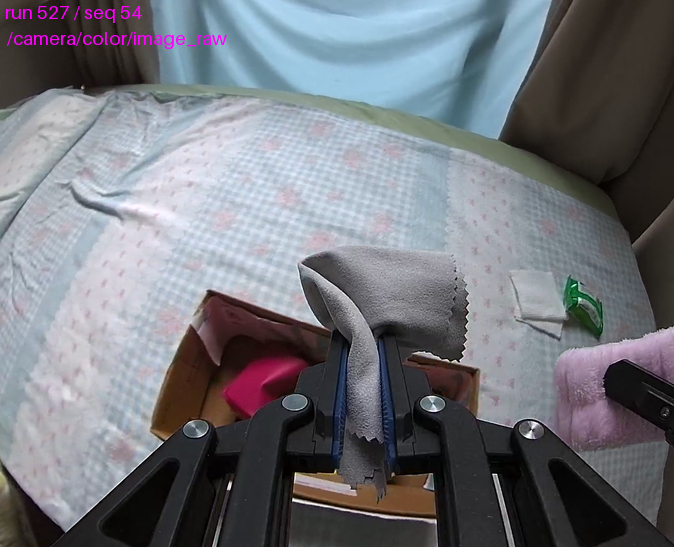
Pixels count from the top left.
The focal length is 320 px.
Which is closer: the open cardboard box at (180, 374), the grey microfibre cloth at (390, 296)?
The grey microfibre cloth
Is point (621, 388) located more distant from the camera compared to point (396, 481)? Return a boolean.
False
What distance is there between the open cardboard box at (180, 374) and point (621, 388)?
Approximately 0.367 m
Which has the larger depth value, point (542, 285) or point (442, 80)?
Point (442, 80)
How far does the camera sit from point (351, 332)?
Approximately 0.111 m
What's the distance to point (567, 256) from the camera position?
Approximately 0.525 m
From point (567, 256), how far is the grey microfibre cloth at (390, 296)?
Approximately 0.594 m
